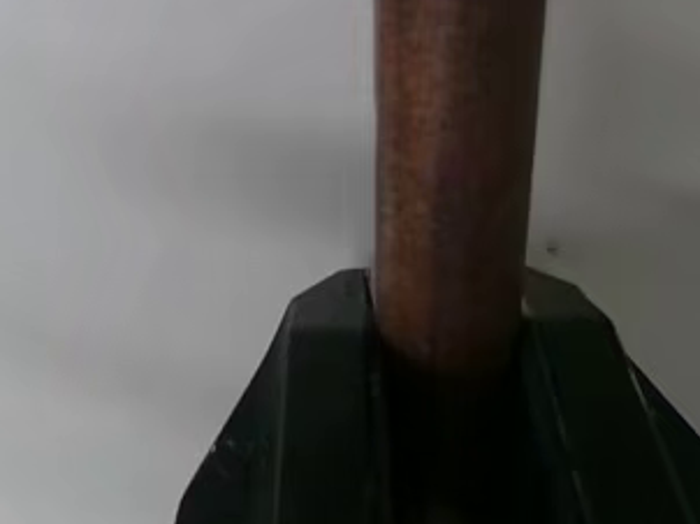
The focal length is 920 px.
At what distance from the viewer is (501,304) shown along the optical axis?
0.239 feet

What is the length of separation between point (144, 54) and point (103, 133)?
1.2 cm

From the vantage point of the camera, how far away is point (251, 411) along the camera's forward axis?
0.228 feet

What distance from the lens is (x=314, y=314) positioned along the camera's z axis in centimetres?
7.8

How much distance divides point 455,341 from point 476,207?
0.038ft

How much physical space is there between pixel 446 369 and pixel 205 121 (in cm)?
4.9

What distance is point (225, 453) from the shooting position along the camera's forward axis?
0.219 feet

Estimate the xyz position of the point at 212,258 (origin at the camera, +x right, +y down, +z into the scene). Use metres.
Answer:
(-0.017, -0.001, 0.117)

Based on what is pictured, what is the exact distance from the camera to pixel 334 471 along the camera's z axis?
0.209 feet

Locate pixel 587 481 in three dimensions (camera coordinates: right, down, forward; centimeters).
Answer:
(1.6, 1.5, 6.4)

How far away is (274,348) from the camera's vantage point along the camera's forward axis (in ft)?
0.245

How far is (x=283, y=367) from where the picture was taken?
7.2 centimetres

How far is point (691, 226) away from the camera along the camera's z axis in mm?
104

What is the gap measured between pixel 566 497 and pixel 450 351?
0.015 meters

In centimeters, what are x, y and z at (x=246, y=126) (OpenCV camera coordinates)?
(-1.2, -1.6, 10.8)

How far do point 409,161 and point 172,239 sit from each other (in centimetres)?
5.7

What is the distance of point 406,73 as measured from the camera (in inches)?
2.56
